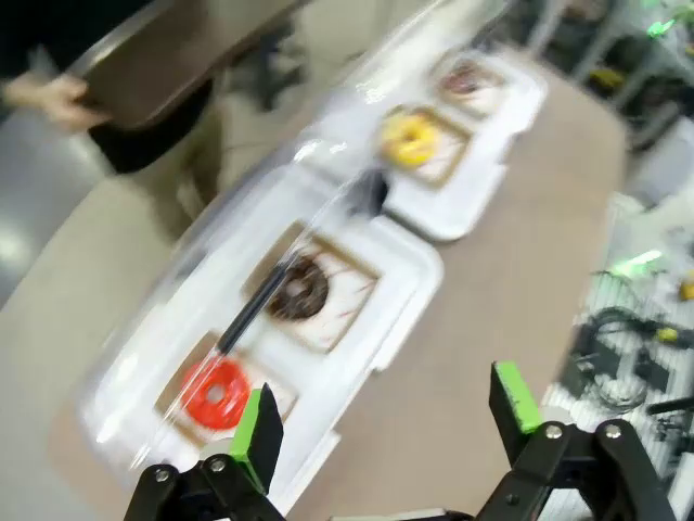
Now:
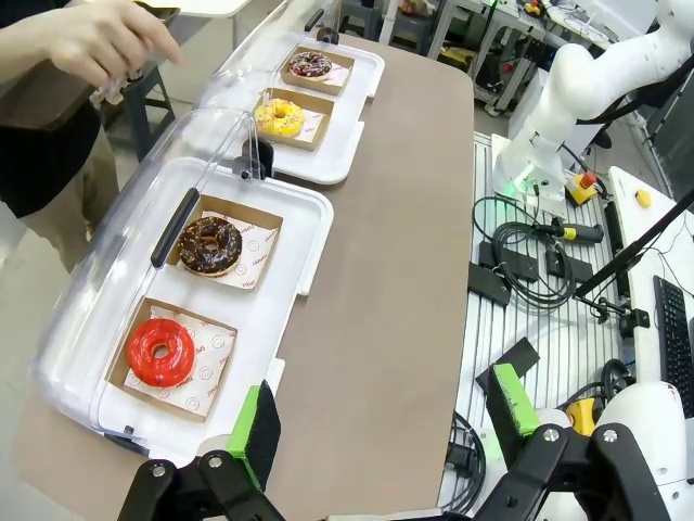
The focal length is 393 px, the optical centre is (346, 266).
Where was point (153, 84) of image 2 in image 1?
[284, 35]
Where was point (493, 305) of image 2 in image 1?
[568, 397]
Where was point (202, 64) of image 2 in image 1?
[340, 18]
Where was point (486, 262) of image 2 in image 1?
[581, 347]
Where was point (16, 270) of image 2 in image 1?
[104, 191]
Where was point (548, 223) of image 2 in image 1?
[653, 316]
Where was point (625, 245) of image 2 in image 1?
out of view
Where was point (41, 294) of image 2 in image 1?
[125, 222]
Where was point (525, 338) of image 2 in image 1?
hidden
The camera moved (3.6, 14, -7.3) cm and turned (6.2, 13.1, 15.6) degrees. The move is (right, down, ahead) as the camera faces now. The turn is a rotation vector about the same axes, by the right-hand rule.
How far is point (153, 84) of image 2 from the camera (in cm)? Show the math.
Same point in image 1: (284, 35)
Lens distortion: too large to triangulate
Depth: about 152.2 cm
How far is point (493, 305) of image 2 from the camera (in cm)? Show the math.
Same point in image 1: (568, 397)
Lens distortion: too large to triangulate
Depth: about 78.9 cm
